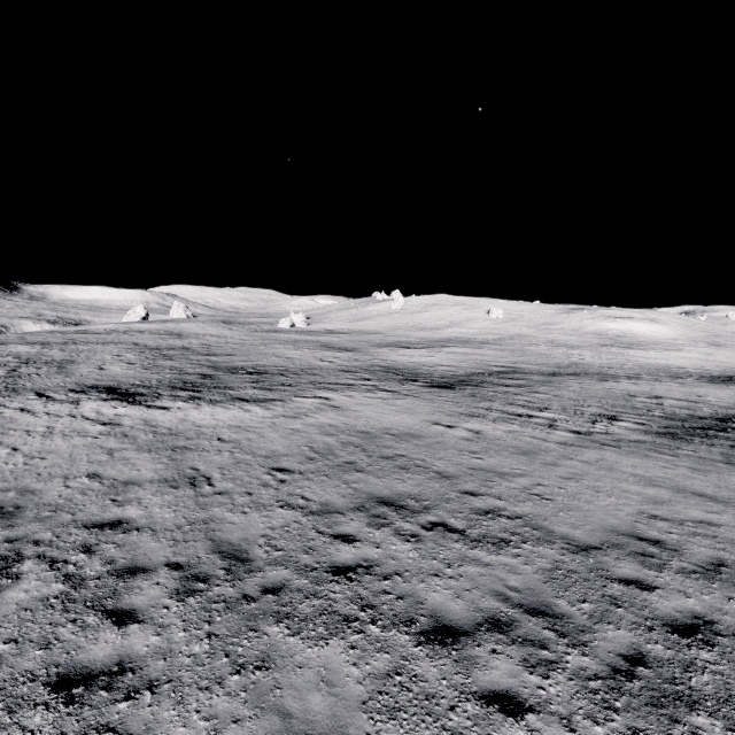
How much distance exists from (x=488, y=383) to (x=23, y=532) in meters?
26.2

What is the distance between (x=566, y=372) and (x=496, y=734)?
3539cm

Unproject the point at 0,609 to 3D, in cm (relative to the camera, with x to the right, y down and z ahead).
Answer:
(-596, 392, 596)

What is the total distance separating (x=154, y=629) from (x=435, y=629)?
4.40 metres

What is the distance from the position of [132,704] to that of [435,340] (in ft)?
185

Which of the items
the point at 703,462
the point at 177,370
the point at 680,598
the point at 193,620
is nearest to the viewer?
the point at 193,620

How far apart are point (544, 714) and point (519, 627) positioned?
1340 mm

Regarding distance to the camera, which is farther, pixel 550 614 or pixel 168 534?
pixel 168 534

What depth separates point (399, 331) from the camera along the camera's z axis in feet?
230

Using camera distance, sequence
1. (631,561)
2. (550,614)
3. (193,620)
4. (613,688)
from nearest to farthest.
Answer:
(613,688), (193,620), (550,614), (631,561)

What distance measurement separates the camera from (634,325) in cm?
6619

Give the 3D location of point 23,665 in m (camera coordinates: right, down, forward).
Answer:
(-4.74, 4.11, 5.06)

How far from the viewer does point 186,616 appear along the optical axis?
19.6ft

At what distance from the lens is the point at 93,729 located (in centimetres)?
433

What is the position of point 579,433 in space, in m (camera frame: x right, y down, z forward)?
(9.44, 2.94, 16.38)

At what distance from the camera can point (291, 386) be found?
24078 millimetres

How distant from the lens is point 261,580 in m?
6.81

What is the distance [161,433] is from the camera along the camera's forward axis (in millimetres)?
14375

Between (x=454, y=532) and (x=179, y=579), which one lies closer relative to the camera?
(x=179, y=579)

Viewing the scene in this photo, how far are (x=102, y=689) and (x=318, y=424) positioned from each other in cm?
1169

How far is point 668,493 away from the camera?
1094 cm

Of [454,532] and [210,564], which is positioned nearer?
[210,564]

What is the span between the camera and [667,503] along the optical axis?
10.3m
